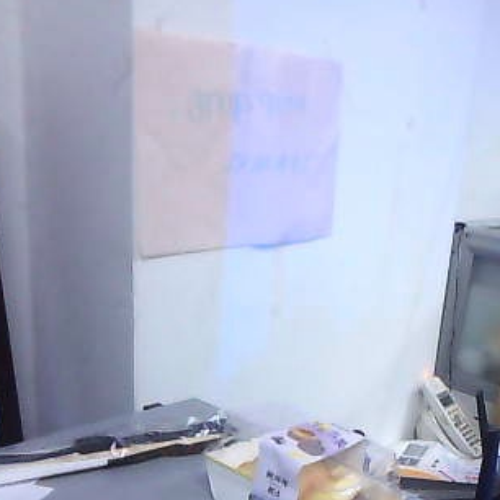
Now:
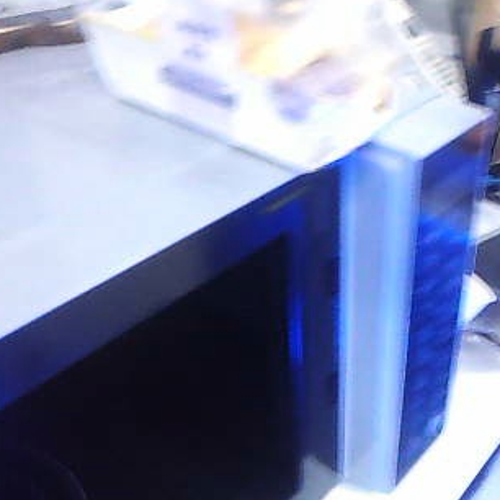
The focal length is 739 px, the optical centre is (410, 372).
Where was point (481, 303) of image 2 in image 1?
out of view
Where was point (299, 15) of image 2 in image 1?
[343, 472]
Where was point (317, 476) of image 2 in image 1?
out of view
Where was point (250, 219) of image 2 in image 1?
out of view
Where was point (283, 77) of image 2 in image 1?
out of view
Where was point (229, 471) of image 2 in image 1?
out of view
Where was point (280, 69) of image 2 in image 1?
out of view
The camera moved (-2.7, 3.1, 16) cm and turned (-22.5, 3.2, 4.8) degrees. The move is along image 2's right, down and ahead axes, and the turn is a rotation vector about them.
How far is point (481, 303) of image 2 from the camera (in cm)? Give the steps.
Same point in image 1: out of view, so can't triangulate
Depth by eye ≈ 64.2 cm
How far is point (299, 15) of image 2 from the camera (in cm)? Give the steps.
Same point in image 1: (343, 472)
Lens distortion: small
Corrected for the turn = (343, 472) rotated by (22.5, -3.2, -4.8) degrees = (295, 184)
Parallax in y = 184 − 15 = 169 px
Pixels from centre = 184 − 372 = -188 px
Depth = (focal length × move down − pixels from centre × move ahead) ÷ parallax = (739 × 3.1 − (-188) × 16) ÷ 169 = (2290.9 − (-3008)) ÷ 169 = 5298.9 ÷ 169 = 31.4 cm
